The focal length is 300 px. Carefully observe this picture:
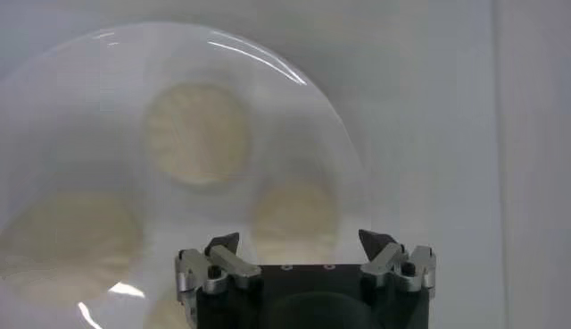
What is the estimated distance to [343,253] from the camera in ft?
0.88

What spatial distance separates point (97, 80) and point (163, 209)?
0.354ft

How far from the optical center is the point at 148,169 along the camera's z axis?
23.2cm

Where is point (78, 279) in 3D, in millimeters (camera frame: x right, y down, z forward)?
(-156, 82, 218)

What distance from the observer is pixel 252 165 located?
0.25 meters

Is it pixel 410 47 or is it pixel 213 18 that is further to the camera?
pixel 410 47

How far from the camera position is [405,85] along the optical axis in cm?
30.6

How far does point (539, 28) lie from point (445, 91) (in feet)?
0.43

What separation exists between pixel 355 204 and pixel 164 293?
0.18 metres

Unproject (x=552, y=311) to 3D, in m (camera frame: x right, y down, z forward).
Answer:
(0.303, 0.161, 0.334)

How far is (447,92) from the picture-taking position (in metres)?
0.32

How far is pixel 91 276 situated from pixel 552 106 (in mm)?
486

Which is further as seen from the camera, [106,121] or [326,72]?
[326,72]

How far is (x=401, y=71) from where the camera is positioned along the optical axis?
0.30m

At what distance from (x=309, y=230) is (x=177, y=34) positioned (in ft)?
0.63

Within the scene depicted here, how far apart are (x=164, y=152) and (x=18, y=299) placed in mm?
142

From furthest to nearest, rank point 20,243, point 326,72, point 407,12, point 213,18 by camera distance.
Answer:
point 407,12 → point 326,72 → point 213,18 → point 20,243

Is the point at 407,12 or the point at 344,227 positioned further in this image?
the point at 407,12

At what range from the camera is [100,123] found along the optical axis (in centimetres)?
22.0

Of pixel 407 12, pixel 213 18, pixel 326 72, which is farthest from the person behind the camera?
pixel 407 12

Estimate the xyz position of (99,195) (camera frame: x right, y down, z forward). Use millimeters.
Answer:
(-143, 19, 222)

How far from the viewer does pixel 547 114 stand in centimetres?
32.9

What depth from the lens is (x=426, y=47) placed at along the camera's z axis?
1.029 feet
